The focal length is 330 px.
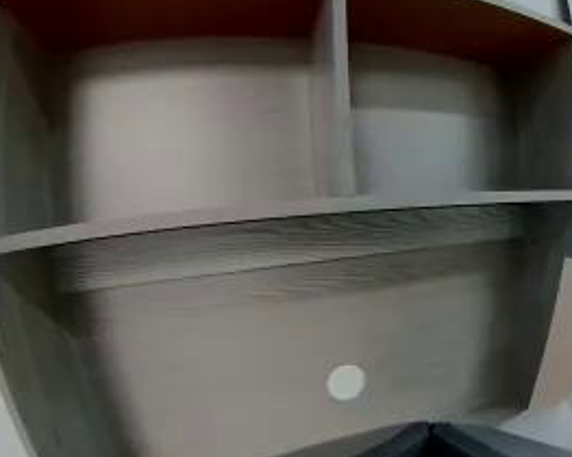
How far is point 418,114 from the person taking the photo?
0.412 m

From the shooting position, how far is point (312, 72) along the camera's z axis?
38.0 centimetres

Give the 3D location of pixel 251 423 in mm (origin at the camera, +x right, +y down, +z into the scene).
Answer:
(-60, 244, 403)

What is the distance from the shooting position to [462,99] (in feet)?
1.363

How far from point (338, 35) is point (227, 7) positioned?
0.144 metres

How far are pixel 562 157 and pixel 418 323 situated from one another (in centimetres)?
31.0

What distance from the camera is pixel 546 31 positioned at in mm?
296

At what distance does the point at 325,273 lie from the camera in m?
0.402

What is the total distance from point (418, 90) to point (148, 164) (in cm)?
34.4

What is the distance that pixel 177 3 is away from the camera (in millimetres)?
324

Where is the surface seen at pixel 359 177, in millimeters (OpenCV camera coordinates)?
(88, -65, 407)

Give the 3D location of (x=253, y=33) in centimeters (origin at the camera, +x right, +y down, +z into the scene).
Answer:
(-5.2, -23.0, 39.3)

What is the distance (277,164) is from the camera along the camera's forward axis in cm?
40.2

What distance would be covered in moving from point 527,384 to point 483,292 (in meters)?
0.194

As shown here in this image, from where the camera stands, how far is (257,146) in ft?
1.312

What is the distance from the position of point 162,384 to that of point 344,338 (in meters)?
0.232

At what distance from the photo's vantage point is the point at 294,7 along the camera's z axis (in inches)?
13.24

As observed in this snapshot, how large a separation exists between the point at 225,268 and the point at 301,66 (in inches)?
9.99
